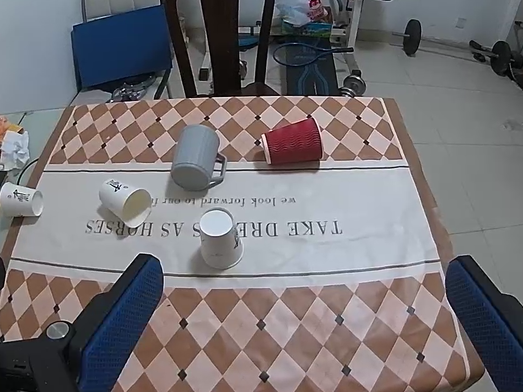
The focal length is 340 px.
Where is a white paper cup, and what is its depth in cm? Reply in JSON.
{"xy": [129, 202], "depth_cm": 52.4}
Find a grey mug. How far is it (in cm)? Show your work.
Position in the image: (197, 157)
Edge pixels: (194, 191), (207, 126)
Size in pixels = √((207 - 194)² + (191 - 126)²) = 66 px
Real size ≈ 12.3 cm
Depth = focal length × real size / size in pixels = 340 × 12.3 / 66 = 63.4 cm
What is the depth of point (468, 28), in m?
2.574
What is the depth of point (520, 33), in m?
2.516
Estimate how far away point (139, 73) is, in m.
1.324
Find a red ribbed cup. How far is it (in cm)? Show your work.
Position in the image: (295, 142)
Edge pixels: (263, 148), (320, 138)
Size in pixels = √((320 - 263)² + (148 - 138)²) = 58 px
Real size ≈ 10.8 cm
Depth = focal length × real size / size in pixels = 340 × 10.8 / 58 = 63.3 cm
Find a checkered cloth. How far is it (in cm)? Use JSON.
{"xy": [292, 354], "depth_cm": 43.6}
